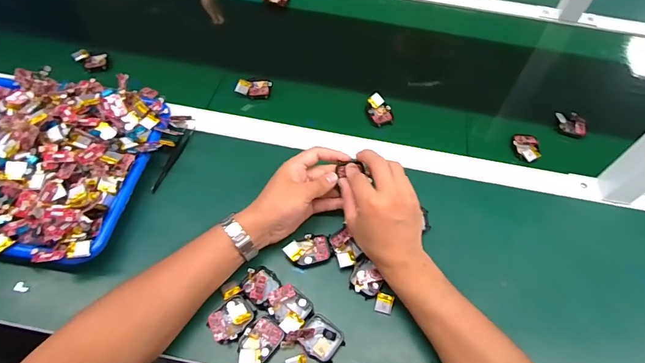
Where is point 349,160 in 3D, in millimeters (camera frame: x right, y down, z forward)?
(35, -26, 469)

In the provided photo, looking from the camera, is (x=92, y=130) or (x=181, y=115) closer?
(x=92, y=130)

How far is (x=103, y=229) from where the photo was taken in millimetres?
455

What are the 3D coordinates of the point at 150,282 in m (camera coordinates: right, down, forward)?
(-0.167, 0.099, 0.383)

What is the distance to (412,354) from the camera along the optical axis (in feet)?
1.34

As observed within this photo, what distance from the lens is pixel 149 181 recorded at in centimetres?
51.3

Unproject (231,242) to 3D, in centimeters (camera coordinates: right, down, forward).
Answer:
(-9.8, 6.6, 42.0)

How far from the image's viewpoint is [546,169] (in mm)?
536

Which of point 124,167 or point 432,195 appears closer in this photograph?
point 124,167

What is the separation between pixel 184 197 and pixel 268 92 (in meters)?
0.21

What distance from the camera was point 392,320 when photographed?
0.43m

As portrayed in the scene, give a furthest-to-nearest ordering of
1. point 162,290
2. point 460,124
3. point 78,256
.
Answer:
point 460,124
point 78,256
point 162,290

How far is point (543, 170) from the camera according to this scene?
0.53 metres

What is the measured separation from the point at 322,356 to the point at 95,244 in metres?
0.28

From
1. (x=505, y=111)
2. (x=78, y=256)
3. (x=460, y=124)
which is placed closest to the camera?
(x=78, y=256)

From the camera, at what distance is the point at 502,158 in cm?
55.2

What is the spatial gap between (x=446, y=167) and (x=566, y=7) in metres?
0.47

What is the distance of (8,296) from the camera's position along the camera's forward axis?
0.44 m

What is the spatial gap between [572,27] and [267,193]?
2.360 ft

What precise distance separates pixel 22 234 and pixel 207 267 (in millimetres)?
216

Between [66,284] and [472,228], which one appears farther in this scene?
[472,228]

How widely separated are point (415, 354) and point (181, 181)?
0.37 meters

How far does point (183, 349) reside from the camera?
40.9 centimetres
